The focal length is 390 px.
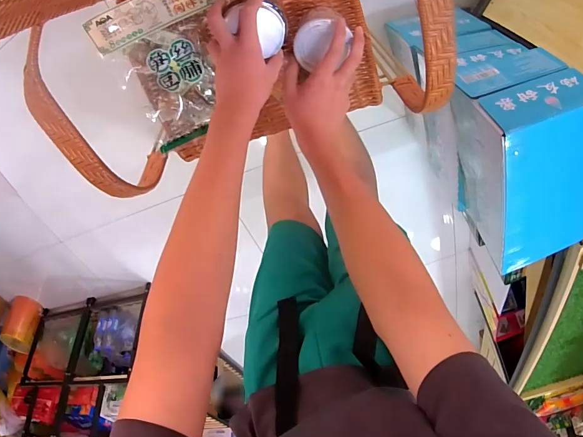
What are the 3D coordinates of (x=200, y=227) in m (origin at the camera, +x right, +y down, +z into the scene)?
(-0.080, 0.008, 0.332)

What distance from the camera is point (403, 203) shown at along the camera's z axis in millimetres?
1681

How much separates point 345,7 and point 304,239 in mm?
428

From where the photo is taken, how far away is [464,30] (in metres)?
0.812

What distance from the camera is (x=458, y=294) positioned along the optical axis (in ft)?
6.560

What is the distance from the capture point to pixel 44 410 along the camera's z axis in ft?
4.422

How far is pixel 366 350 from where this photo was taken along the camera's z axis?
0.505m

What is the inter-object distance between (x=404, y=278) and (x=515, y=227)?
0.400 metres

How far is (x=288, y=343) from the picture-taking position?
575 millimetres

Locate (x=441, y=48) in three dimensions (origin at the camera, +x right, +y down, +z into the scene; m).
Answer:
(0.185, -0.202, 0.407)

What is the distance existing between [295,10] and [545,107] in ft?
1.424

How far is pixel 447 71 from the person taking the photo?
1.432ft

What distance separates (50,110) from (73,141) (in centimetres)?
5.9

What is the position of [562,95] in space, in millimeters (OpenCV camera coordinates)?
(447, -192, 486)

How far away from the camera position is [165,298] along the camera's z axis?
0.300m

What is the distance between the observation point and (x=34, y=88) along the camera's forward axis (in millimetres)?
372
